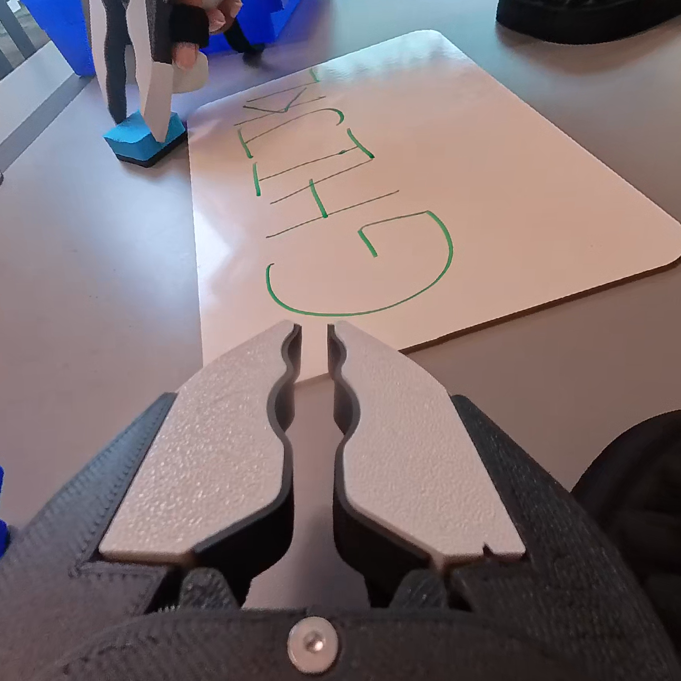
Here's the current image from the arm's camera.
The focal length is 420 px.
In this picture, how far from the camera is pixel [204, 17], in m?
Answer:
0.307 m
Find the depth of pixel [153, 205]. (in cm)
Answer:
30.5 cm
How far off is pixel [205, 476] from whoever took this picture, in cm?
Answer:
7.3 cm
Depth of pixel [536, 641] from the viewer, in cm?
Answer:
5.4 cm
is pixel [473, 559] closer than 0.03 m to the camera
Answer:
no
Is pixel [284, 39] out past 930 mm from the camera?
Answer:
no
